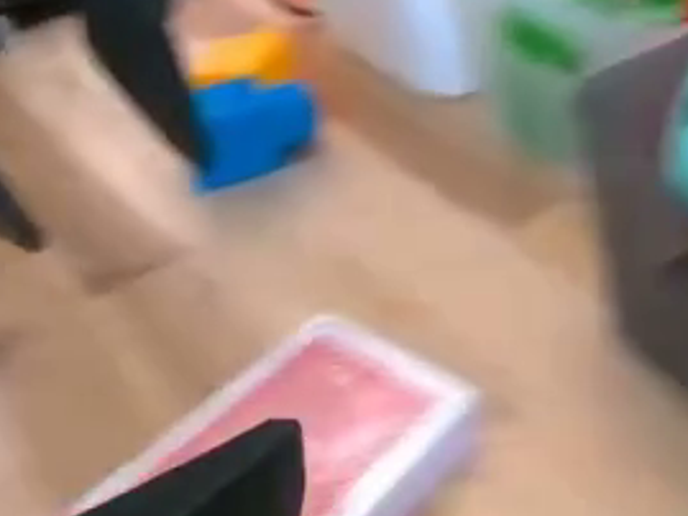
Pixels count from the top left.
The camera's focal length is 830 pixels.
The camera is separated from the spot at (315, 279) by 12 inches.
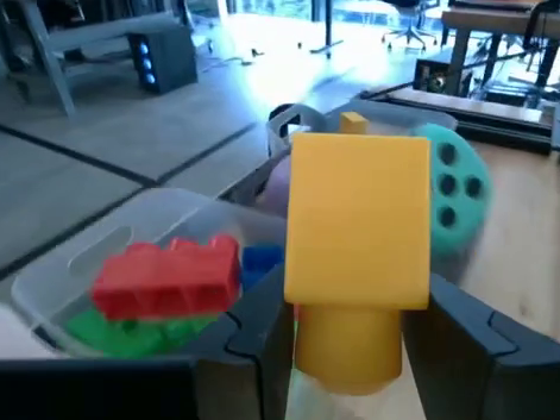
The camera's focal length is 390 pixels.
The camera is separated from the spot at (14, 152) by 105 inches.
